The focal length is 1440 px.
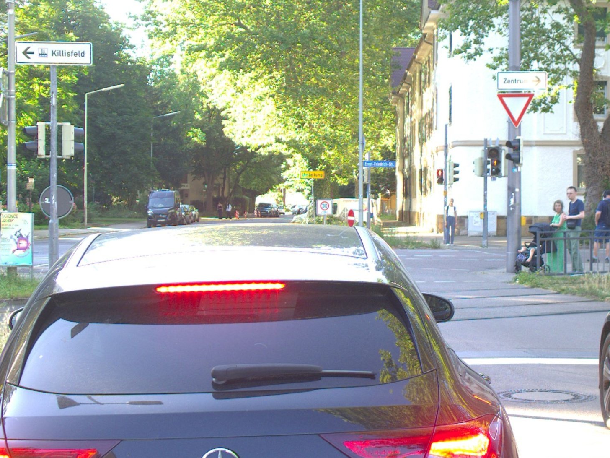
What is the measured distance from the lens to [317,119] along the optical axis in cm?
6352

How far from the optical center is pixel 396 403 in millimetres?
3879

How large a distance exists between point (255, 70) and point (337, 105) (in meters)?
5.50

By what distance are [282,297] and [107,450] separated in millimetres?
770

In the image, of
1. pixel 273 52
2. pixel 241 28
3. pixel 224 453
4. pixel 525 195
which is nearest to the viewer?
pixel 224 453

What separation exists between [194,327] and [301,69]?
63362 mm

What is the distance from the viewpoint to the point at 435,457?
3.70 metres

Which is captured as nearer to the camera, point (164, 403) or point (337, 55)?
point (164, 403)

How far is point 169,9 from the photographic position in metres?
67.3

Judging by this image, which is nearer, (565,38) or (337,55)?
(565,38)

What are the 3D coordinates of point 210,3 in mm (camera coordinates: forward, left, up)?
(66011, 4353, 10309)

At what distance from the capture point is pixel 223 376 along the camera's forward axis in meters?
3.82

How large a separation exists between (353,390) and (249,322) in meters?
0.43

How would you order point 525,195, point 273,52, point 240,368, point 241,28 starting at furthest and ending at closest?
1. point 241,28
2. point 273,52
3. point 525,195
4. point 240,368

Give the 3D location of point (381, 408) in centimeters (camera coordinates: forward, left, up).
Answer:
(374, -20, -46)

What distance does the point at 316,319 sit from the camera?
13.5ft

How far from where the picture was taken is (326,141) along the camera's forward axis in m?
62.7

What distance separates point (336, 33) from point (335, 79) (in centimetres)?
210

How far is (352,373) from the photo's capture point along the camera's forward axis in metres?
3.88

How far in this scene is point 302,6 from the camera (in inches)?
2408

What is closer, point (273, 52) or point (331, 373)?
point (331, 373)

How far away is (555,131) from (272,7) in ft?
44.1

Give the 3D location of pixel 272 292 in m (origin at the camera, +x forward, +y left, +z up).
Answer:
(4.07, 0.09, -0.18)
